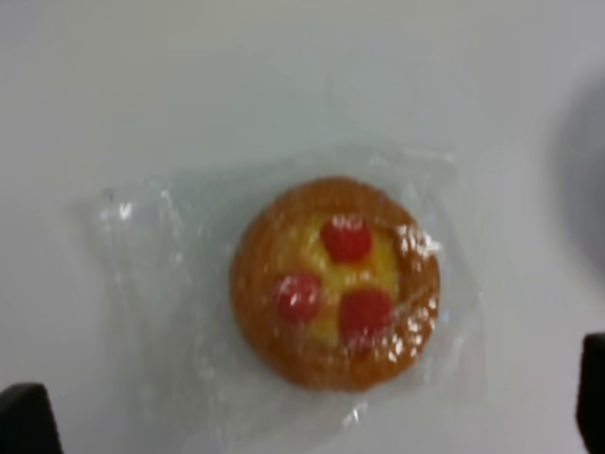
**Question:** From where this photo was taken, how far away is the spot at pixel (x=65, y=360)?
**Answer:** about 23 cm

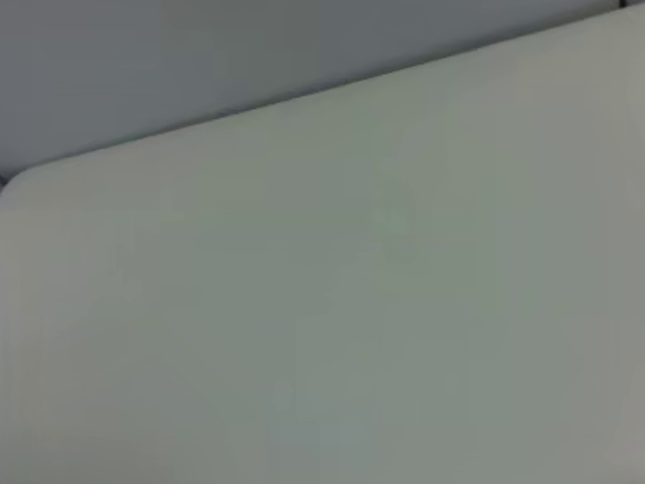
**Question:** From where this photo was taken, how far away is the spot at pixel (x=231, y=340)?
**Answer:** about 58 cm

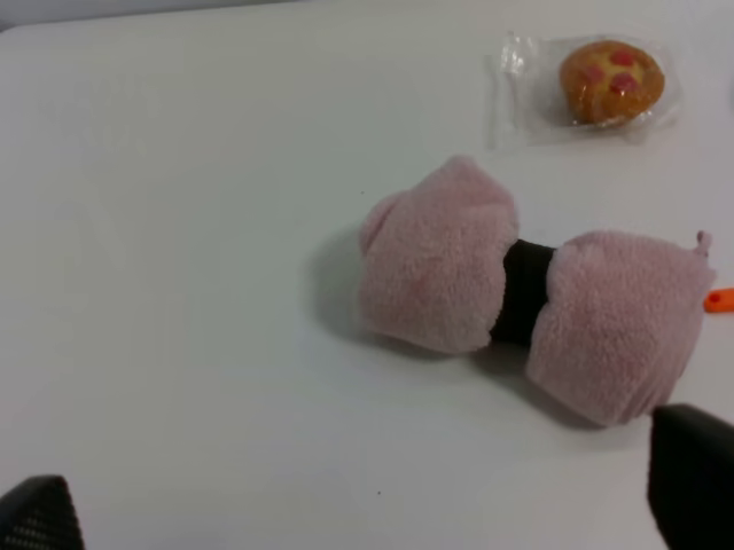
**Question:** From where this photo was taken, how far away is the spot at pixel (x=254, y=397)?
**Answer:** about 40 cm

